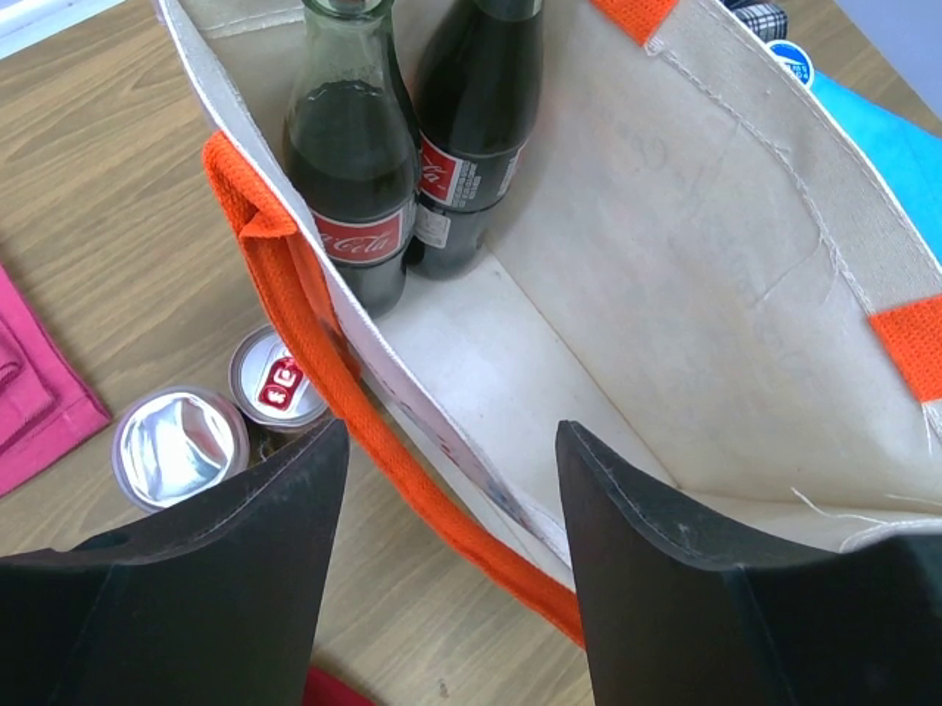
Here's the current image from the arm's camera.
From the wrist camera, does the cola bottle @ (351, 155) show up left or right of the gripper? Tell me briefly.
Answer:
Left, as far as I can tell.
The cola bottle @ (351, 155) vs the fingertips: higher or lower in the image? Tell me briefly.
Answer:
The cola bottle @ (351, 155) is higher in the image.
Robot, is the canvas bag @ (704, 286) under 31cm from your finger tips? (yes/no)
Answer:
yes
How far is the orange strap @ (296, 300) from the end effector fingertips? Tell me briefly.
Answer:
Approximately 10.0cm.
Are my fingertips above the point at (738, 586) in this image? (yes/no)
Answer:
Yes.
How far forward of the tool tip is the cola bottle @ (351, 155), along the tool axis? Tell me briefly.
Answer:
11.9cm.
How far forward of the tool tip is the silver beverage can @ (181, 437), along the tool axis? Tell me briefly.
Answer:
4.9cm in the pointing direction.
